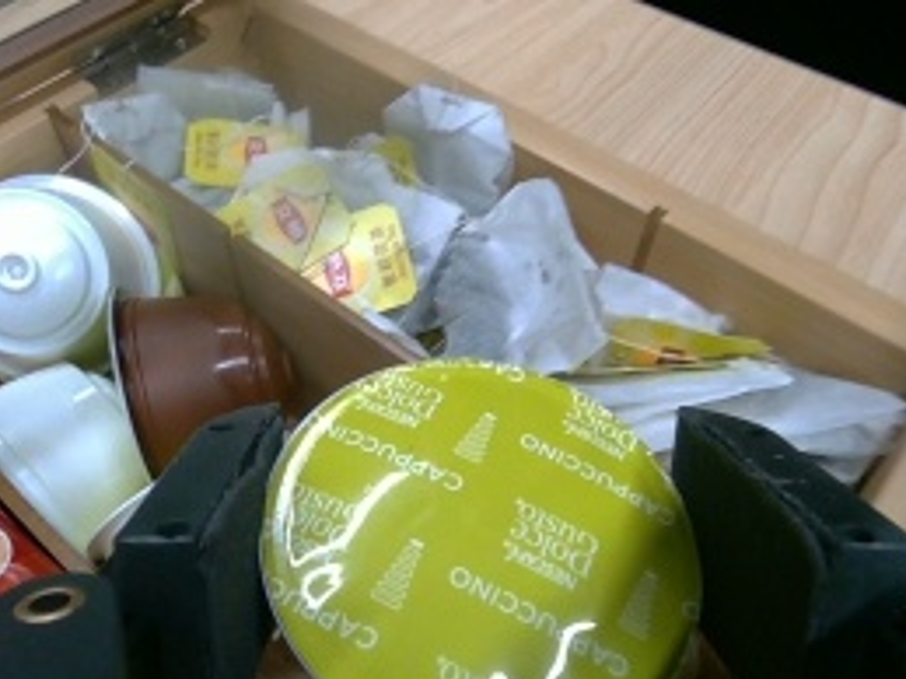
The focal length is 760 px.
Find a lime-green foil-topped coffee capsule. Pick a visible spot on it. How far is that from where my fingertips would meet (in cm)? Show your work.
Where the fingertips would meet: at (467, 470), depth ≈ 11.4 cm
Lime-green foil-topped coffee capsule: at (480, 572), depth ≈ 7.4 cm
Ahead = object depth − fingertip depth = 7.4 − 11.4 = -4.0 cm
Right of the fingertips ≈ -0.2 cm
Down from the fingertips ≈ 0.7 cm
Straight-line distance = √(ahead² + right² + down²) = √((-4.0)² + (-0.2)² + 0.7²) = 4.1 cm
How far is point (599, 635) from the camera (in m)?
0.07
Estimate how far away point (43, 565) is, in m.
0.13
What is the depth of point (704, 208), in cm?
17.4
